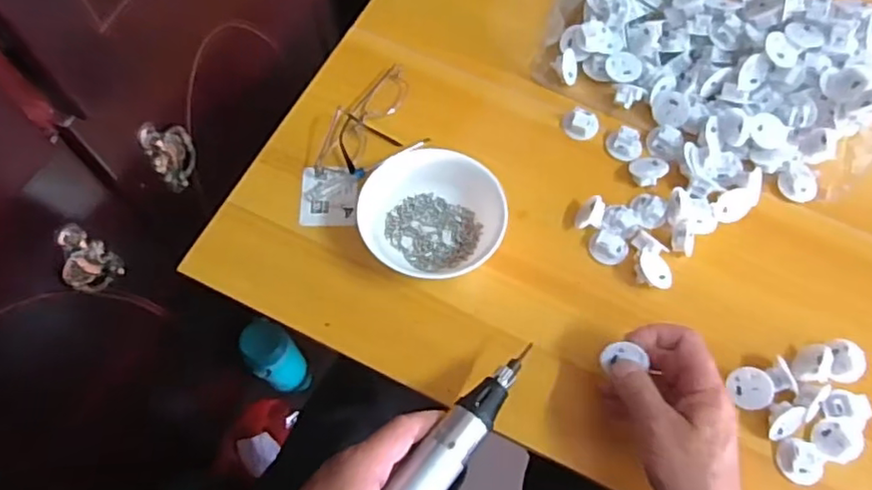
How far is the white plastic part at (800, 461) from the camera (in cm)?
47.3
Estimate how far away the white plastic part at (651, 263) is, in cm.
53.3
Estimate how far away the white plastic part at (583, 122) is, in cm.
59.4
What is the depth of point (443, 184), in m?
0.51
